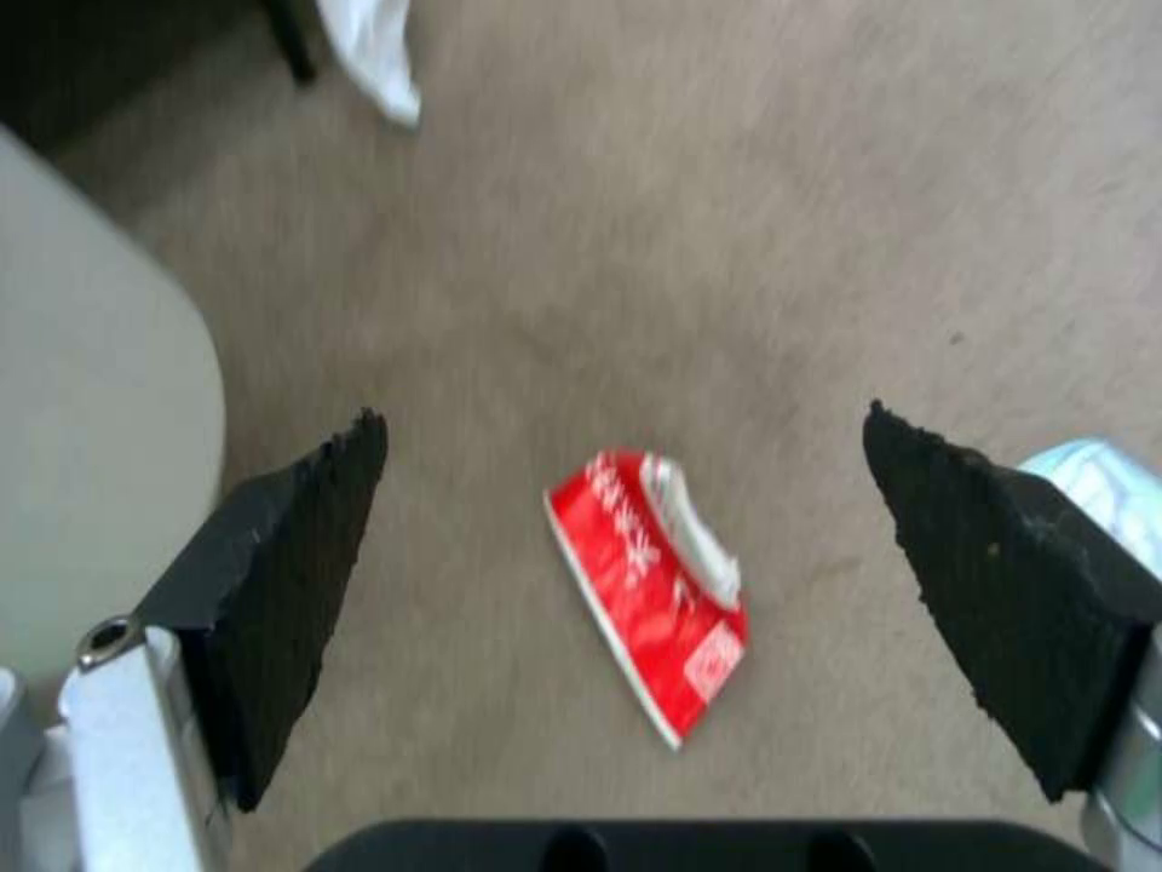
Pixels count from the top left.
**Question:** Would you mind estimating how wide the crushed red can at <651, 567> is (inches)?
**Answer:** About 3.8 in.

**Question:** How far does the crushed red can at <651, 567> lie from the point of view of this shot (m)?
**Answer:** About 0.421 m.

